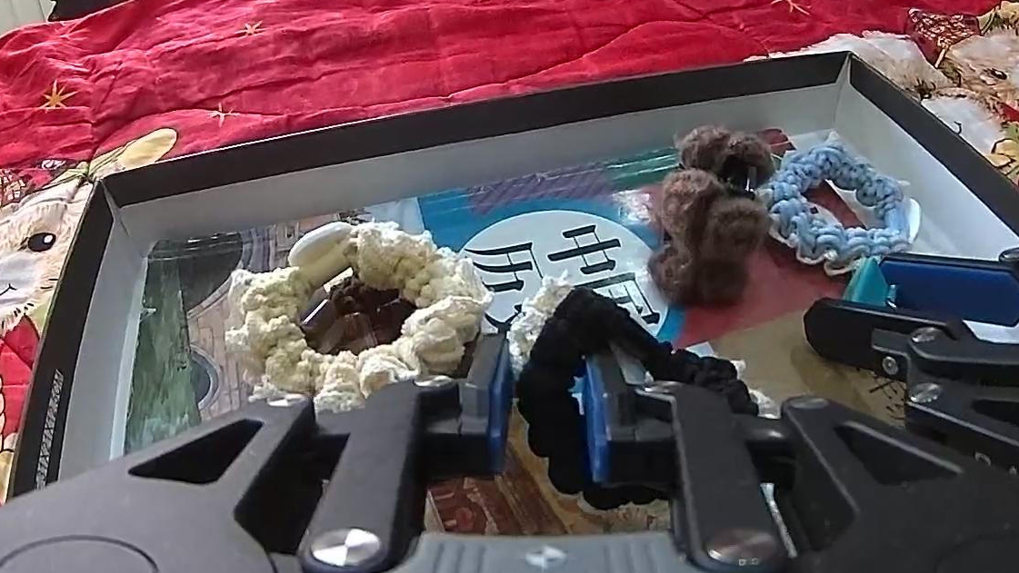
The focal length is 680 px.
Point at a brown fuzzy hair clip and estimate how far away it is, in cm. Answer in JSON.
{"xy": [705, 222], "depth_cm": 19.0}
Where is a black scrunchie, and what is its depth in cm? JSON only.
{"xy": [564, 340], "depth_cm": 14.1}
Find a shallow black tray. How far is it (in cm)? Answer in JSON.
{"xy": [464, 131], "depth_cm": 24.8}
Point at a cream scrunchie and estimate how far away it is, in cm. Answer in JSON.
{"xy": [374, 312], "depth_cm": 18.1}
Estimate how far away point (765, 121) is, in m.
0.28
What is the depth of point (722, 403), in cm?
9.7
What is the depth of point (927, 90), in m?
0.34
